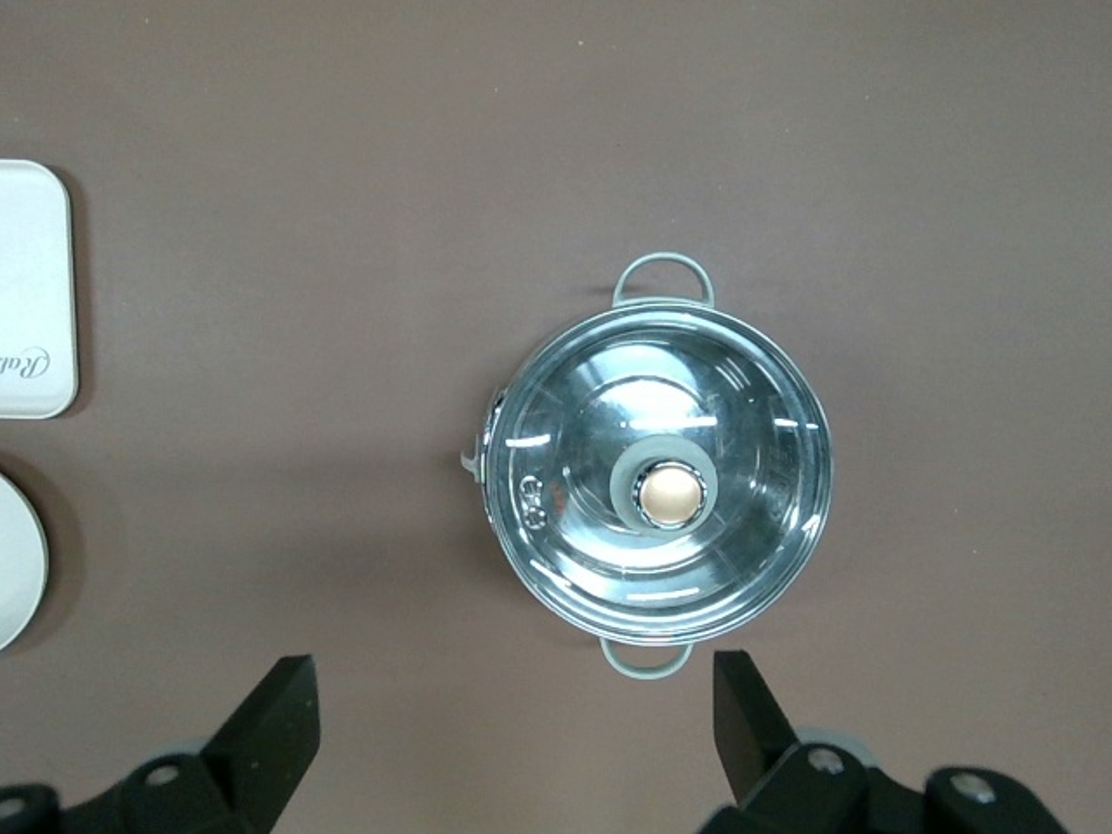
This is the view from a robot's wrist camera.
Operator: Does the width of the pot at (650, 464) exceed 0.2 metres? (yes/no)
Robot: Yes
